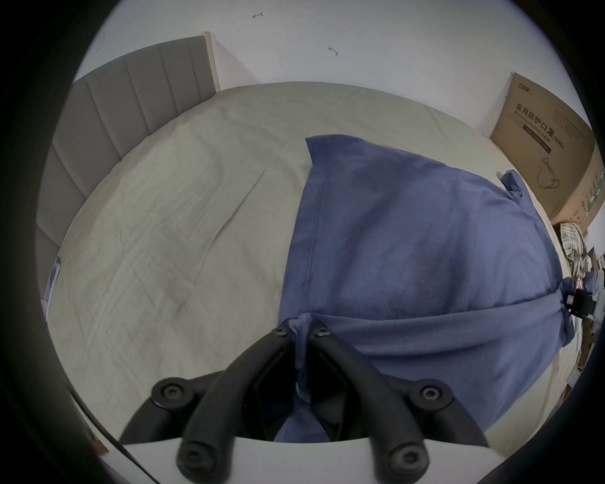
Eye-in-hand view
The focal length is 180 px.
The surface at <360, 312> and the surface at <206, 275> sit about 125 mm from each other.
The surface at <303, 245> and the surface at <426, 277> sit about 111 mm from each other.
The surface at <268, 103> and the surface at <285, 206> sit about 395 mm from each other.
